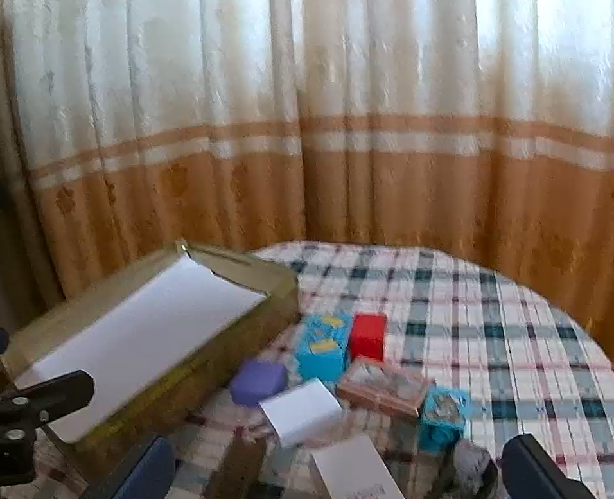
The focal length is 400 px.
Locate a small blue block with one point. (x=442, y=417)
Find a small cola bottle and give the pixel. There isn't a small cola bottle in this view.
What's the depth of the long white box at (x=365, y=496) in this frame (cm)? A rough figure will do. 20 cm
Check whether the camera can see a purple box. Yep
